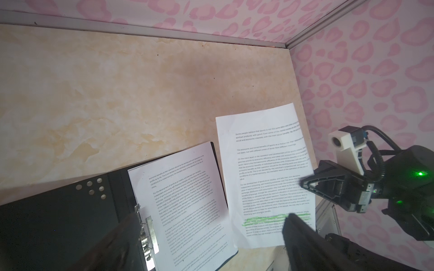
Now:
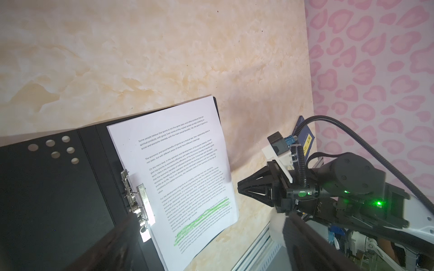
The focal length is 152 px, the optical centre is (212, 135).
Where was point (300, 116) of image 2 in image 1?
hidden
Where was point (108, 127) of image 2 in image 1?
[128, 170]
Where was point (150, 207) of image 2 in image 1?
[155, 237]
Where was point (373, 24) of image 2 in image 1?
[352, 73]
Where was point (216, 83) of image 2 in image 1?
[213, 131]
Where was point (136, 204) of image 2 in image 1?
[144, 234]
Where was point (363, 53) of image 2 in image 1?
[349, 96]
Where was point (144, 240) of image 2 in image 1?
[149, 268]
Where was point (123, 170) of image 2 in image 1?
[136, 204]
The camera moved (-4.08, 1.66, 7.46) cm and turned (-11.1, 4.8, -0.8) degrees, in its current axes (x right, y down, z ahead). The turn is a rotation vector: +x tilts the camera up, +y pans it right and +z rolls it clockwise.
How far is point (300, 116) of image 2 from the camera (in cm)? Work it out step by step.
Match in image 1: hidden, so can't triangulate
Estimated depth ≈ 61.6 cm
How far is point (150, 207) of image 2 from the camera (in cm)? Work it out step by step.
Match in image 1: (155, 237)
Lens distortion: small, but non-square pixels can throw off triangulation
Estimated depth ≈ 26.3 cm
